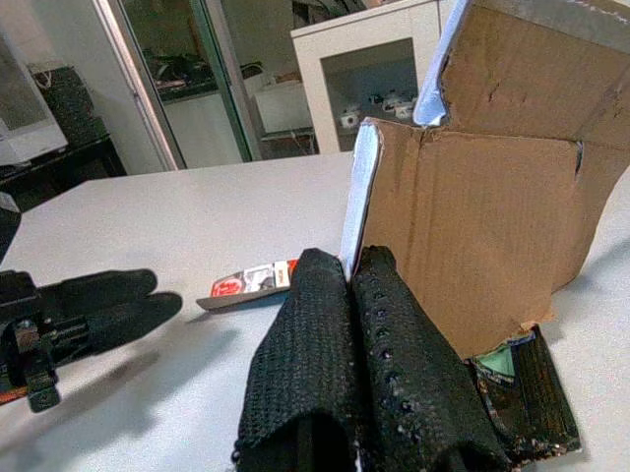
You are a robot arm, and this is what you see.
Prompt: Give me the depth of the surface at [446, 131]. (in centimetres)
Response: The surface at [446, 131] sits about 12.4 centimetres away.

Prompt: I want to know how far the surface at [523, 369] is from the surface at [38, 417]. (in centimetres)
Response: Estimated: 29.9 centimetres.

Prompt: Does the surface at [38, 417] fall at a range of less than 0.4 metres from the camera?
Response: Yes.

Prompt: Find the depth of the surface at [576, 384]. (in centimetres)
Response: About 18.6 centimetres.

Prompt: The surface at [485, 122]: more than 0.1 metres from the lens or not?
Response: Yes.

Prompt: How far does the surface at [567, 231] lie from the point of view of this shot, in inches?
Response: It's about 8.3 inches away.

